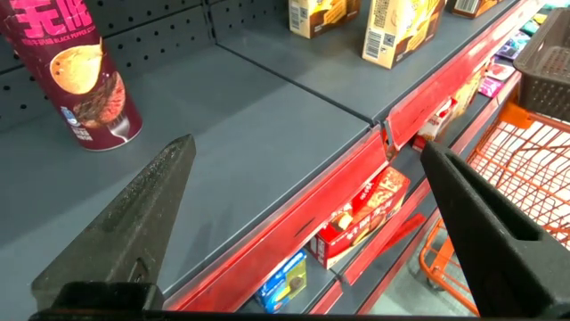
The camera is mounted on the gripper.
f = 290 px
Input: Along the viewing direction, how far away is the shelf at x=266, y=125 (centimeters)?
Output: I'd estimate 29.3 centimeters.
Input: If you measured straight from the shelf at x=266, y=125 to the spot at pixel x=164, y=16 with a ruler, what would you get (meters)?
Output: It comes to 0.204 meters.
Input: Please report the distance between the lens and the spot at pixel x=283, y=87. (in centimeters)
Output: The depth is 33.4 centimeters.
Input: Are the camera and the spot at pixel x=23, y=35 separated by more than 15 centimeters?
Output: yes
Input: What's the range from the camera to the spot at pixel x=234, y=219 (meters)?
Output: It's roughly 0.223 meters from the lens.
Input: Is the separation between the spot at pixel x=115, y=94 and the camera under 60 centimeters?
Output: yes
